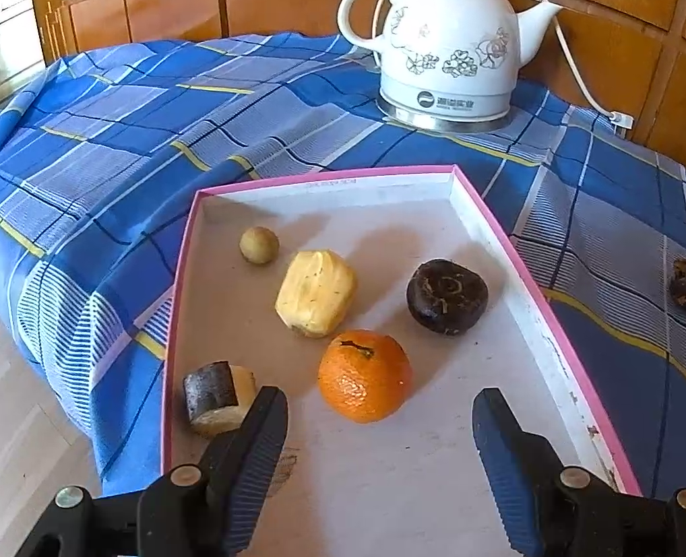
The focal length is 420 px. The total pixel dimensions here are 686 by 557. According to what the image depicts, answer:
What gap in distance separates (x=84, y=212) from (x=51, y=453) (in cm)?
67.4

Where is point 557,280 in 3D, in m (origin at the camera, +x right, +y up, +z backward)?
(0.136, -0.001, -0.239)

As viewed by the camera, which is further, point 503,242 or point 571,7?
point 571,7

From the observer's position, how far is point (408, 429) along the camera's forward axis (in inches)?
7.15

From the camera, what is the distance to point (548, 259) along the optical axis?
0.255 metres

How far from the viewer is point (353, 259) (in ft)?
0.850

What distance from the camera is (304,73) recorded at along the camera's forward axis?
1.529 feet

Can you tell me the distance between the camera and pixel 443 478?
0.539ft

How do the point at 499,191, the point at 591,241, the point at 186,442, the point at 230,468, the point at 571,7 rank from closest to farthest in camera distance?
the point at 230,468
the point at 186,442
the point at 591,241
the point at 499,191
the point at 571,7

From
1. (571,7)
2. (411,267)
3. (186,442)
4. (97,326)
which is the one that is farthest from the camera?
(571,7)

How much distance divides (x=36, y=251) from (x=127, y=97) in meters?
0.343

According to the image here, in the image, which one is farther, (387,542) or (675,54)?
(675,54)

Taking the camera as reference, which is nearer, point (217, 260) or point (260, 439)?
point (260, 439)

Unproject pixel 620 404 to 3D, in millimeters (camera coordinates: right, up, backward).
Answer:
(150, -69, -181)

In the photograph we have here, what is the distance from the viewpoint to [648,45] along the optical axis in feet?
1.164

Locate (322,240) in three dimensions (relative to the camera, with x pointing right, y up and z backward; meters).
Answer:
(-0.014, 0.025, -0.272)

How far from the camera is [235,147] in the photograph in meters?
0.370

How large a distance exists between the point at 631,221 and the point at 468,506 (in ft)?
0.937

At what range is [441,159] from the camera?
348mm

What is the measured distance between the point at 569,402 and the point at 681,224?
28.0 cm

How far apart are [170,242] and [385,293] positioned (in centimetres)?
14.3

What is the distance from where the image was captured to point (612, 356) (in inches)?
7.96

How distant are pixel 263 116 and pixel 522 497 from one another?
1.343 ft
